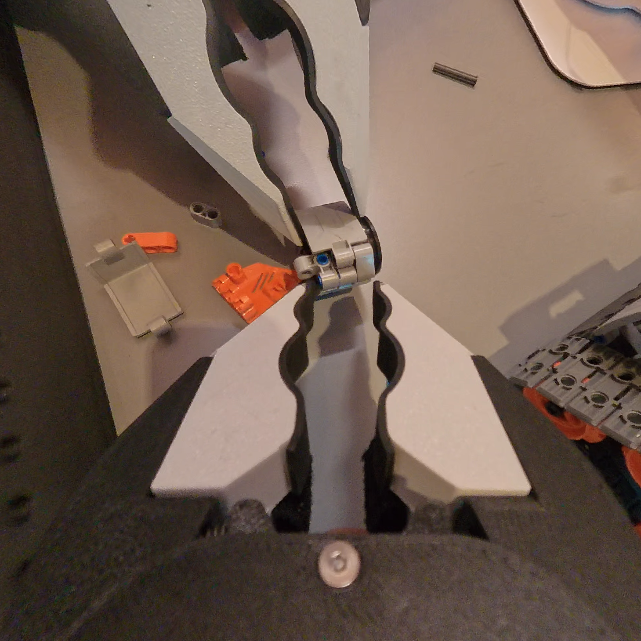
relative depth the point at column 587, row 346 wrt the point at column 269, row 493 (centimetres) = 7.6
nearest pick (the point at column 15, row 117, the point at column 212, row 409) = point at column 212, row 409
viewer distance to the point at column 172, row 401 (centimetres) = 8.2
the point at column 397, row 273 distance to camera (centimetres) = 19.3
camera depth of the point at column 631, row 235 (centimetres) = 21.3
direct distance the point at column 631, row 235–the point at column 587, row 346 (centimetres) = 12.5
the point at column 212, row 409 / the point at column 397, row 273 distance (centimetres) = 13.9
